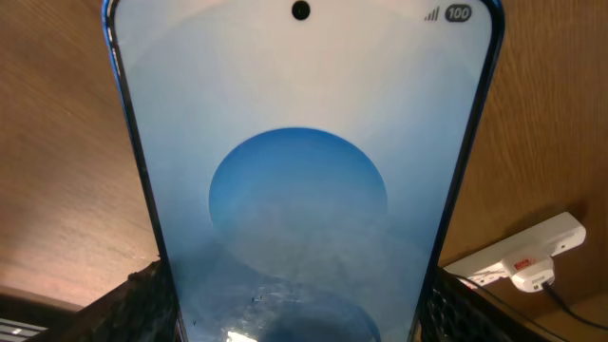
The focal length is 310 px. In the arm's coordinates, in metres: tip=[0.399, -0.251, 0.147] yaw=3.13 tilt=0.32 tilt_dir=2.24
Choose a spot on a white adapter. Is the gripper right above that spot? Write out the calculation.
White adapter: pixel (516, 257)
Going straight down, the gripper lands at: (301, 280)
Error right in the image ≈ 0.296 m
Error up in the image ≈ -0.241 m, ignoring height (the point only appears above the landing spot because of the viewpoint)
Image right, in the arm's axes = (cos(yaw), sin(yaw)) = (cos(3.13), sin(3.13)) = (-1.000, 0.012)
Image up, in the arm's axes = (-sin(yaw), cos(yaw)) = (-0.012, -1.000)
Move = error right × image right + error up × image up = 0.296 × (-1.000, 0.012) + (-0.241) × (-0.012, -1.000) = (-0.293, 0.245) m
Goal = tip + move = (0.399, -0.251) + (-0.293, 0.245) = (0.106, -0.006) m
Distance to move = √((-0.293)² + 0.245²) = 0.382 m
Lined up (within 0.02 m)? 0.382 ≥ 0.02, so no
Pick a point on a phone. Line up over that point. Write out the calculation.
Phone: pixel (302, 103)
Going straight down, the gripper lands at: (301, 280)
Error right in the image ≈ 0.001 m
Error up in the image ≈ 0.057 m
Image right, in the arm's axes = (cos(yaw), sin(yaw)) = (cos(3.13), sin(3.13)) = (-1.000, 0.012)
Image up, in the arm's axes = (-sin(yaw), cos(yaw)) = (-0.012, -1.000)
Move = error right × image right + error up × image up = 0.001 × (-1.000, 0.012) + 0.057 × (-0.012, -1.000) = (-0.002, -0.057) m
Goal = tip + move = (0.399, -0.251) + (-0.002, -0.057) = (0.397, -0.308) m
Distance to move = √((-0.002)² + (-0.057)²) = 0.057 m
Already lined up (within 0.02 m)? 0.057 ≥ 0.02, so no
